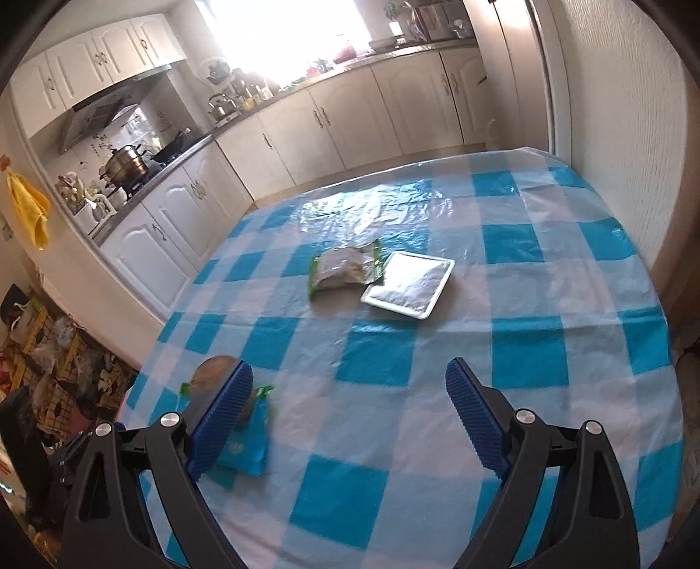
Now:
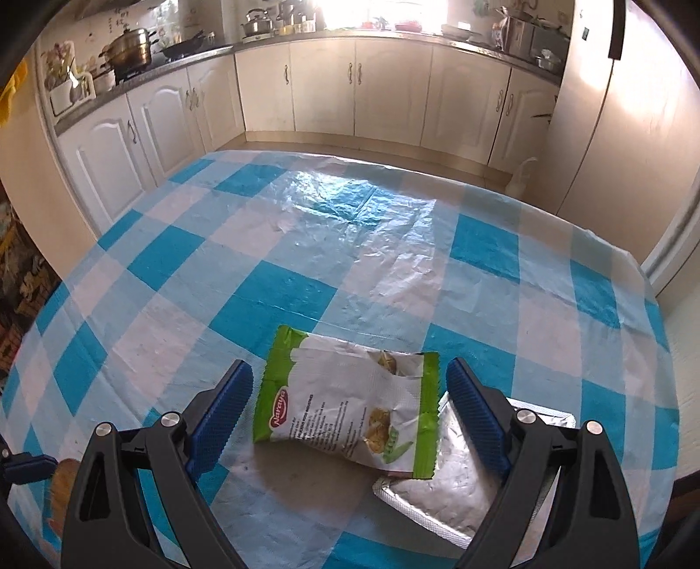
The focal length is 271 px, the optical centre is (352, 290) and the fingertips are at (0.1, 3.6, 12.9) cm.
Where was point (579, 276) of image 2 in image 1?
[480, 180]
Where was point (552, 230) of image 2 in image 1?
[455, 165]
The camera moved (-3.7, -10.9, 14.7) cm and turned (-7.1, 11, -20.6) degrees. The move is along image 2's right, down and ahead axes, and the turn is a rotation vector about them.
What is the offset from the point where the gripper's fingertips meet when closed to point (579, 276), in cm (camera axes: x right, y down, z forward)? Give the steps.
Match in image 1: (480, 180)
Lens distortion: too large to triangulate
Depth by eye ≈ 16.3 cm
Right of the camera ≈ 18.6 cm
Down from the camera ≈ -1.1 cm
Offset = (right, down, depth) − fingertips = (18.6, -1.1, 16.3) − (0.1, 3.6, 12.9) = (18.5, -4.7, 3.4) cm
If I closed now, would that point be between the fingertips? no
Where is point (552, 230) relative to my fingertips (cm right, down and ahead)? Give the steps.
Match in image 1: (455, 165)
Lens distortion: too large to triangulate
Depth by eye ≈ 18.5 cm
Right of the camera ≈ 17.6 cm
Down from the camera ≈ -5.3 cm
Offset = (right, down, depth) − fingertips = (17.6, -5.3, 18.5) − (0.1, 3.6, 12.9) = (17.5, -8.9, 5.6) cm
If I closed now, would that point be between the fingertips? no
